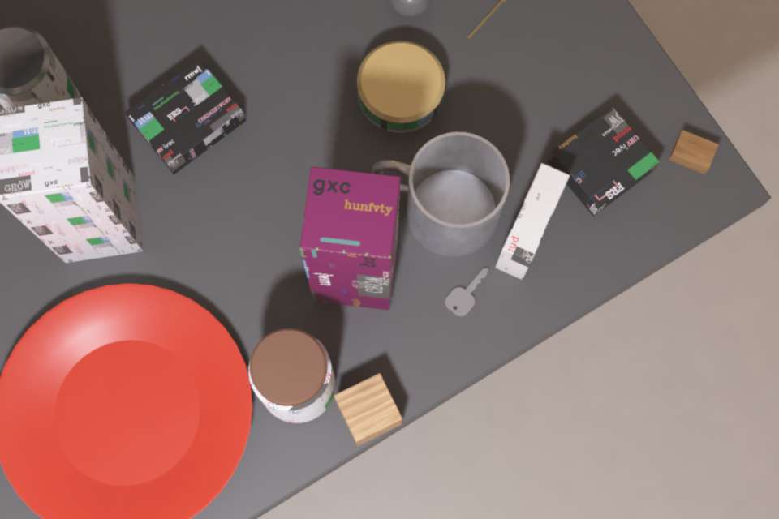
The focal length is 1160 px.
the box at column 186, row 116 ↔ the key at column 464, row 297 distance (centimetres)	31.7
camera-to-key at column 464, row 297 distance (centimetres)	109.5
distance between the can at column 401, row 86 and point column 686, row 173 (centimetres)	29.0
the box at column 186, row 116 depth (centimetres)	111.1
